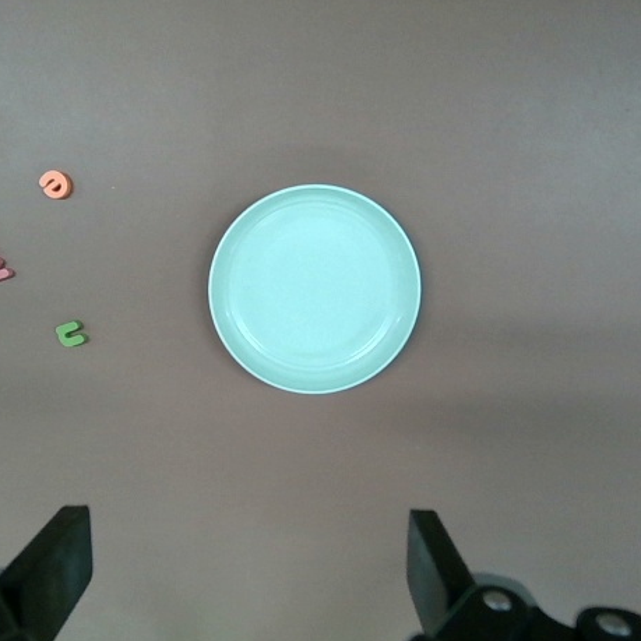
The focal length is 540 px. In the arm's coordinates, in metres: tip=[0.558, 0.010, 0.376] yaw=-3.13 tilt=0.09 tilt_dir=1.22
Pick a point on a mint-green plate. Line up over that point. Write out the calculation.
Mint-green plate: pixel (316, 270)
Where the gripper would land: (287, 309)
Error right in the image: about 0.028 m
Error up in the image: about 0.038 m
Image right, in the arm's axes = (cos(yaw), sin(yaw)) = (cos(-3.13), sin(-3.13)) = (-1.000, -0.012)
Image up, in the arm's axes = (-sin(yaw), cos(yaw)) = (0.012, -1.000)
Move = error right * image right + error up * image up = 0.028 * (-1.000, -0.012) + 0.038 * (0.012, -1.000) = (-0.028, -0.038) m
Target = tip + move = (0.558, 0.010) + (-0.028, -0.038) = (0.530, -0.028) m
Distance to move = sqrt((-0.028)^2 + (-0.038)^2) = 0.047 m
Already lined up (within 0.02 m)? 0.047 >= 0.02, so no
